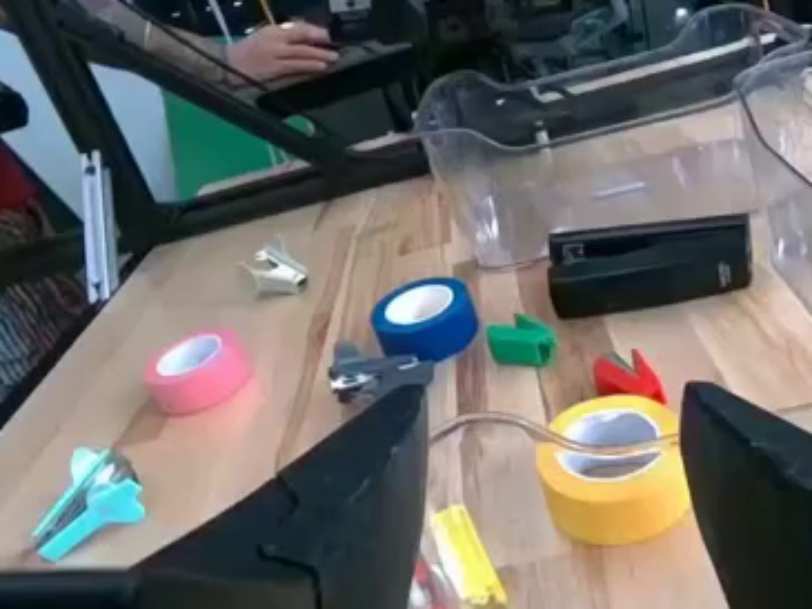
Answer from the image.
Which is at a greater distance from the camera, the pink tape roll located at (199,374) or the teal staple remover located at (98,501)?
The pink tape roll
What's the minimum gripper opening that fits around the pink tape roll located at (199,374)?
2.2 in
How wide is the blue roll located at (426,316), so I know how far to open the claw?
2.3 in
Distance from the blue roll located at (426,316) to the pink tape roll located at (199,374)?
5.5 in
